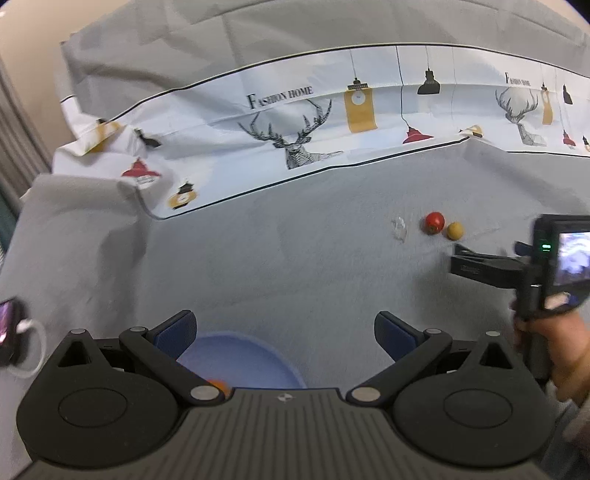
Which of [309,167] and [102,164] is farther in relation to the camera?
[309,167]

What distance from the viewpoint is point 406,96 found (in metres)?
0.479

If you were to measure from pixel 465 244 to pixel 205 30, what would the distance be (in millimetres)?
568

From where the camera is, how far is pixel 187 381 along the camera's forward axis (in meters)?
0.064

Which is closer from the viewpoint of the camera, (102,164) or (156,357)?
(156,357)

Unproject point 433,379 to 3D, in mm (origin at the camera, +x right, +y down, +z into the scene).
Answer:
(39, 36, 60)

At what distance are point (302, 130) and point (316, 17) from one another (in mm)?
240

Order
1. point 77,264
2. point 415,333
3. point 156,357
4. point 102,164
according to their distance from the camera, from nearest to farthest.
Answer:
point 156,357
point 415,333
point 77,264
point 102,164

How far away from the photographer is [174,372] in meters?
0.068

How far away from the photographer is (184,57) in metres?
0.392

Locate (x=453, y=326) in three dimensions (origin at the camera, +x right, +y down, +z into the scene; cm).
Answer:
(20.1, 9.7, 27.8)

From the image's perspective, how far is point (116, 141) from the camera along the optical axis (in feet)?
1.299

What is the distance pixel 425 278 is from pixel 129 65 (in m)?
0.622

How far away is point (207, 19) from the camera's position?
0.357 m

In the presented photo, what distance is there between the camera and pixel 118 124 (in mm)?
386

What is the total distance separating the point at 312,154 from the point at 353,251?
234 mm

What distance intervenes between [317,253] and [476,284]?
0.751ft

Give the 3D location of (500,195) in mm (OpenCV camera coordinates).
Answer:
(381, -92, 376)

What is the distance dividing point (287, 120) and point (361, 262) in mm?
325

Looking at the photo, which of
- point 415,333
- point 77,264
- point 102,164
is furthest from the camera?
point 102,164

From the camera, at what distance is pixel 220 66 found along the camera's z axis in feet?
1.362

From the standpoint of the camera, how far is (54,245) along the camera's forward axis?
256 mm

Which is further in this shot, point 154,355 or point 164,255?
point 164,255
